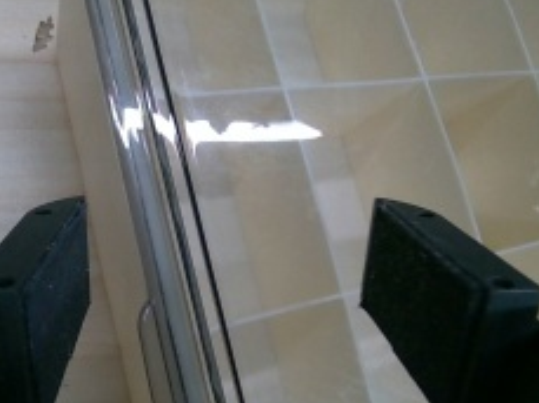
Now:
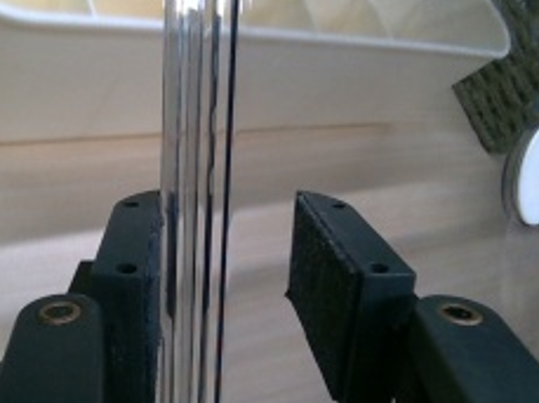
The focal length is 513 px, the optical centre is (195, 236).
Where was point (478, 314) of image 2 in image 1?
on the gripper
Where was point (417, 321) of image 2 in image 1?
on the gripper
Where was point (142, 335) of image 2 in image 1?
on the gripper
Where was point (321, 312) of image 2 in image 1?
on the gripper
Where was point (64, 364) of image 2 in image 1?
on the gripper
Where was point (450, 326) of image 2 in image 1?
on the gripper
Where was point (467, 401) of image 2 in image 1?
on the gripper
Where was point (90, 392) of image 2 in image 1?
on the gripper
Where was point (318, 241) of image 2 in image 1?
on the gripper
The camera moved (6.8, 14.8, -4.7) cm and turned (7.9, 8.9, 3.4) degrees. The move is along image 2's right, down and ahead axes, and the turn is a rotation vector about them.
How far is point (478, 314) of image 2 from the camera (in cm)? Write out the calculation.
Match in image 1: it moves with the camera, so can't triangulate
Estimated depth ≈ 7.3 cm
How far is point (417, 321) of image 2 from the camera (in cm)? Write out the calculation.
Match in image 1: it moves with the camera, so can't triangulate
Estimated depth ≈ 7.3 cm
